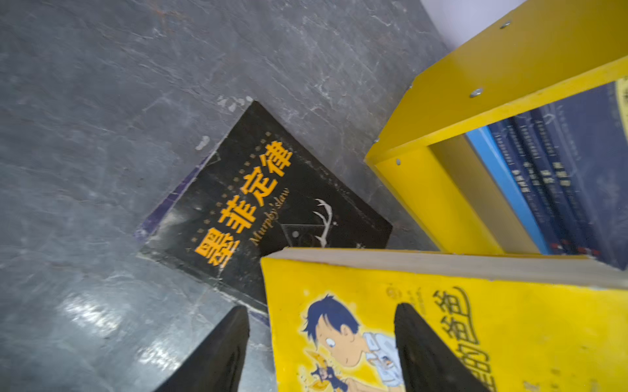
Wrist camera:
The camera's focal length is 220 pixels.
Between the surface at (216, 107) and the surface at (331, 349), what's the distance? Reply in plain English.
Straight line: 9.1 inches.

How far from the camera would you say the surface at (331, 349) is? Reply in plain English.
It's about 6.2 inches away.

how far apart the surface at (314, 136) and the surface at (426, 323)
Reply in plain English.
The distance is about 9.2 inches.

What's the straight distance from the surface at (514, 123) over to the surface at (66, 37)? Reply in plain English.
Estimated: 14.9 inches.

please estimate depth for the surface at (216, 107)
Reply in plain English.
The depth is 9.0 inches.

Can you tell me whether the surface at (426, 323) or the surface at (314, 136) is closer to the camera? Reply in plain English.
It's the surface at (426, 323).

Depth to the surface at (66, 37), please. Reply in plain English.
Maybe 7.1 inches.

